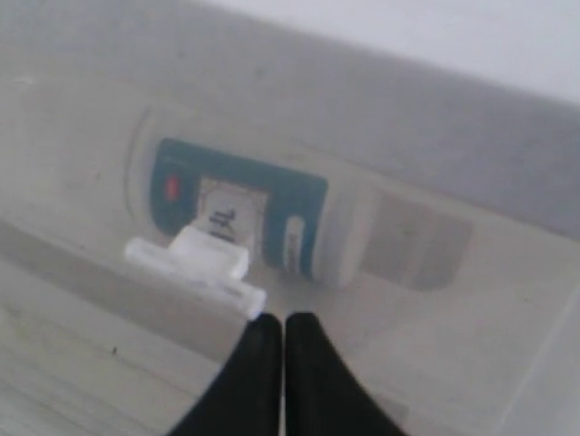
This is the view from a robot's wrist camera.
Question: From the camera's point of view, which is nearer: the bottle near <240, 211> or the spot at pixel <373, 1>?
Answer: spot at pixel <373, 1>

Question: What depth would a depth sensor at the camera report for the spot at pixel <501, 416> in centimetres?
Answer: 12.7

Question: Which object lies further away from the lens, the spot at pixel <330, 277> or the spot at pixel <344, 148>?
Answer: spot at pixel <330, 277>

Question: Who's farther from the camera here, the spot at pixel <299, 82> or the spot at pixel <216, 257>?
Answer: spot at pixel <216, 257>

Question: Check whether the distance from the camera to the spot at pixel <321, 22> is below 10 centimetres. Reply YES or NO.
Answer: YES

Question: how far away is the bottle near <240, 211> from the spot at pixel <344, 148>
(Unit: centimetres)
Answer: 4.4

